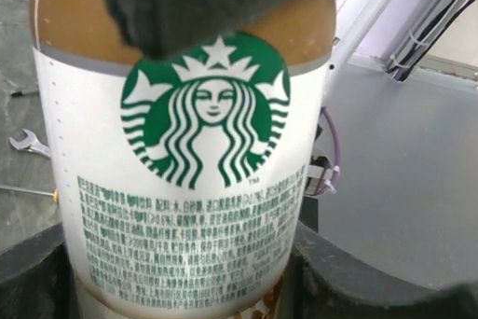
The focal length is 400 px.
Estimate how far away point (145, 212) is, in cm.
7.0
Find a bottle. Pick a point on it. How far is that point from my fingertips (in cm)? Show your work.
Where the fingertips would meet: pixel (187, 200), depth ≈ 14.9 cm
Bottle: pixel (181, 133), depth ≈ 6.4 cm
Ahead = object depth − fingertip depth = 6.4 − 14.9 = -8.5 cm
Right of the fingertips ≈ 0.2 cm
Down from the fingertips ≈ -2.0 cm
Straight-line distance = √(ahead² + right² + down²) = √((-8.5)² + 0.2² + (-2.0)²) = 8.7 cm
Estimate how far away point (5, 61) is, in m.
0.60
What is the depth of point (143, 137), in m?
0.06
